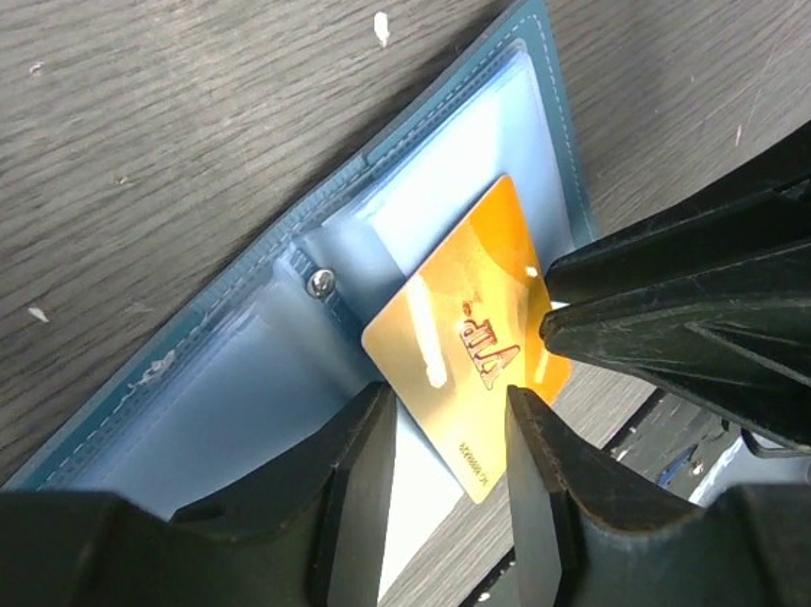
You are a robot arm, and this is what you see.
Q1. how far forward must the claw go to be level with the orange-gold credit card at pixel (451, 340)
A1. 0.011 meters

